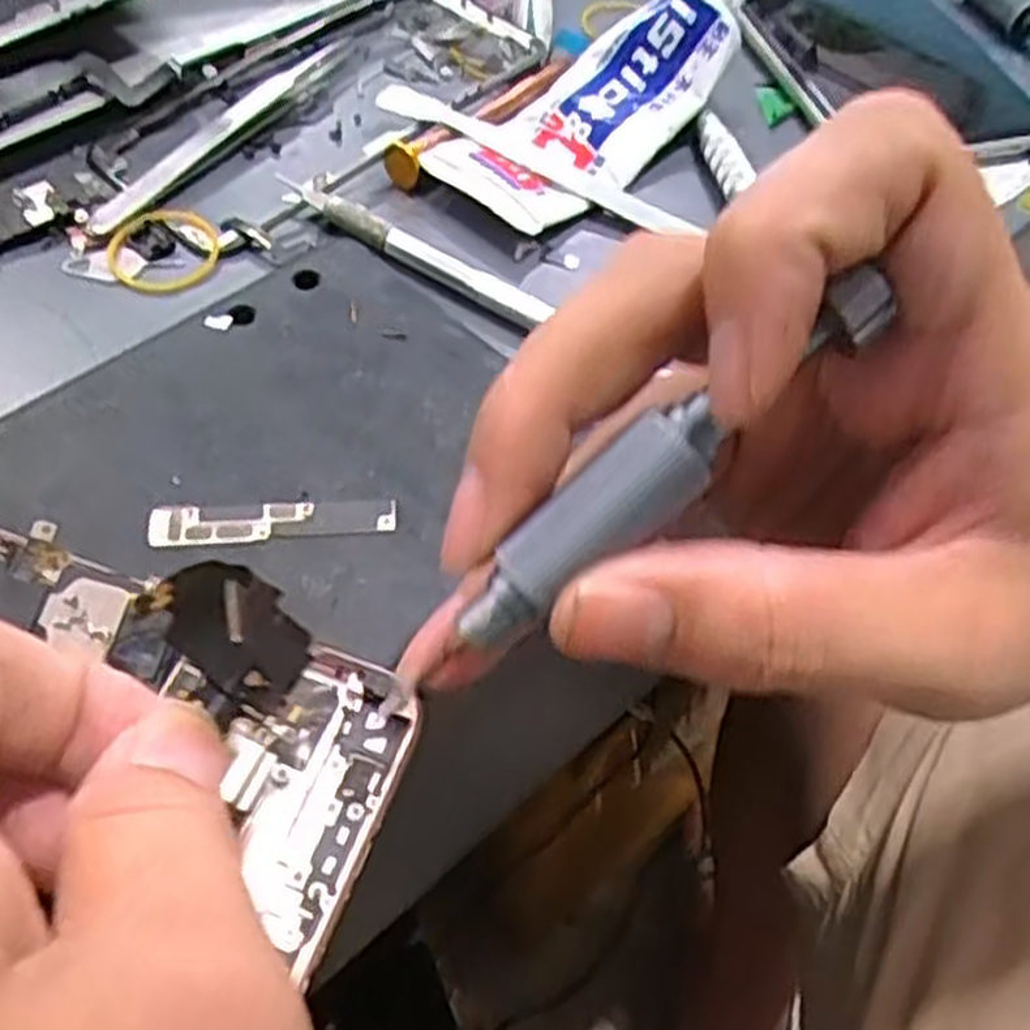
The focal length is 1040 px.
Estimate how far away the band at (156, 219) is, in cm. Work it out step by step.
Opposite edges: (105, 252), (220, 252)
Real size ≈ 3.2 cm
Apparent size = 220 - 105 = 115 px
Distance from the camera = focal length × real size / apparent size = 1040 × 3.2 / 115 = 28.9 cm
